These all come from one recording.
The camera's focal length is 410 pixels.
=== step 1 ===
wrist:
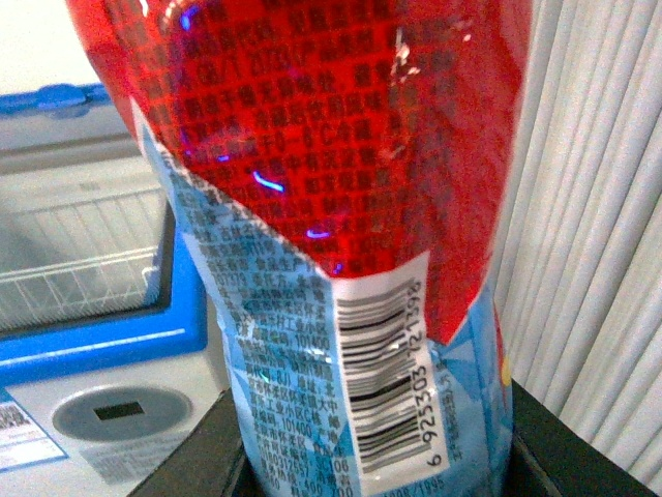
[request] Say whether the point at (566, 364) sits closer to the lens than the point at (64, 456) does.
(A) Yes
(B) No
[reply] (B) No
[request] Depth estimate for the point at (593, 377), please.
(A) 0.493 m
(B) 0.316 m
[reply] (A) 0.493 m
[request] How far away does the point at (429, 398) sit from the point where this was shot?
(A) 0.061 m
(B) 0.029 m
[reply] (A) 0.061 m
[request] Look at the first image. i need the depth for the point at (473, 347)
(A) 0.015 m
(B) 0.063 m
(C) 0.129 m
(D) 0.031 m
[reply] (B) 0.063 m
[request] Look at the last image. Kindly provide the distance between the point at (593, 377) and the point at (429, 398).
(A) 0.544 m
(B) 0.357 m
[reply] (A) 0.544 m
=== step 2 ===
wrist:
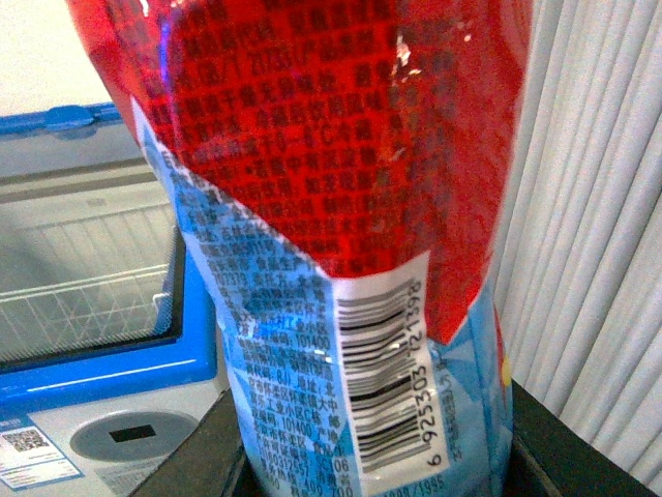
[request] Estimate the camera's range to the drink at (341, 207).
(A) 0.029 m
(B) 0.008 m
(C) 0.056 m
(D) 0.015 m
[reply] (C) 0.056 m
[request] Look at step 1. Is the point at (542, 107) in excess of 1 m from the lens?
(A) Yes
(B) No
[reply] (B) No
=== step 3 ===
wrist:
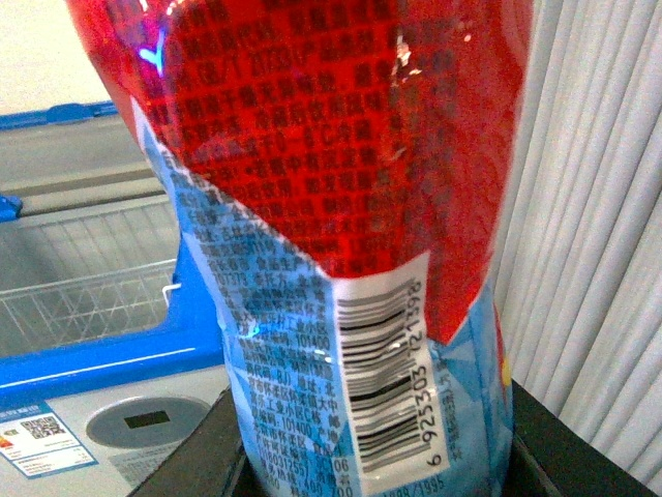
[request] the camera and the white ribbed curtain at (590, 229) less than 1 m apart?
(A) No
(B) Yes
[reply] (B) Yes
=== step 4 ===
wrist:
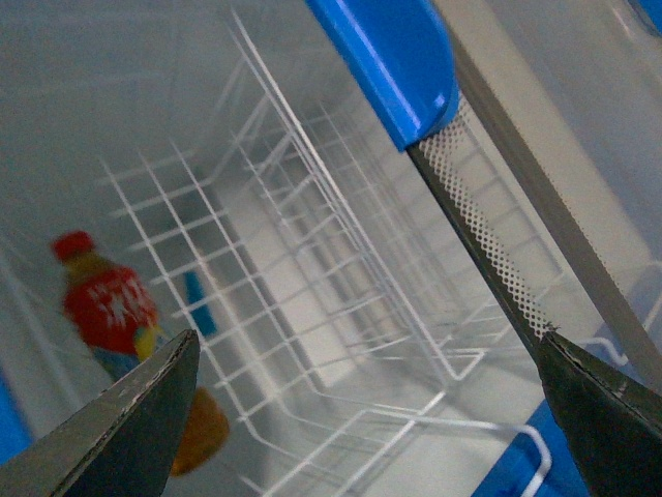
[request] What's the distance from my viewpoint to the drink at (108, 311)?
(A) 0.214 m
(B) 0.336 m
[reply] (B) 0.336 m
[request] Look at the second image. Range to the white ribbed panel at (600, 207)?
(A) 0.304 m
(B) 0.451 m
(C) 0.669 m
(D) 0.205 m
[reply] (B) 0.451 m
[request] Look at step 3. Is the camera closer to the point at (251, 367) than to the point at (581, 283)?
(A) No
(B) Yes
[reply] (B) Yes
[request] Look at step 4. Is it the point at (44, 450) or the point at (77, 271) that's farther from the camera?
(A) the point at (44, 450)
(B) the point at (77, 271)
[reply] (B) the point at (77, 271)
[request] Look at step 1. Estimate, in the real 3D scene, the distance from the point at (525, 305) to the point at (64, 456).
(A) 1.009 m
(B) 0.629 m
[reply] (B) 0.629 m
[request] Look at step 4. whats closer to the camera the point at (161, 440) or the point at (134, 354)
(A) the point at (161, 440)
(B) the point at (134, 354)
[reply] (A) the point at (161, 440)
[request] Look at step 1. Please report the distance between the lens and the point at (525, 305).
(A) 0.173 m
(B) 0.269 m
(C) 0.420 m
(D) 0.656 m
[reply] (D) 0.656 m
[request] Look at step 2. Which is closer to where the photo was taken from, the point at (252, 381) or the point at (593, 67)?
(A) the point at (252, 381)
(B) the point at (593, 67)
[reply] (A) the point at (252, 381)
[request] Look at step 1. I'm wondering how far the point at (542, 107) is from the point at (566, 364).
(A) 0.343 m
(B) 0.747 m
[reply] (A) 0.343 m
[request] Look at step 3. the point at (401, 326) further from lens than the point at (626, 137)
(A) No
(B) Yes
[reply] (A) No
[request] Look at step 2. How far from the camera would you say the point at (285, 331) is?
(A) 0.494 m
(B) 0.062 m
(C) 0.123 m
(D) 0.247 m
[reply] (B) 0.062 m
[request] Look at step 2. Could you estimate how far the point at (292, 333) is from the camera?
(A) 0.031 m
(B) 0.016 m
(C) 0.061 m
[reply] (C) 0.061 m
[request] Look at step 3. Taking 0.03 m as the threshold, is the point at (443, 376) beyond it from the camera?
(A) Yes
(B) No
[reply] (A) Yes
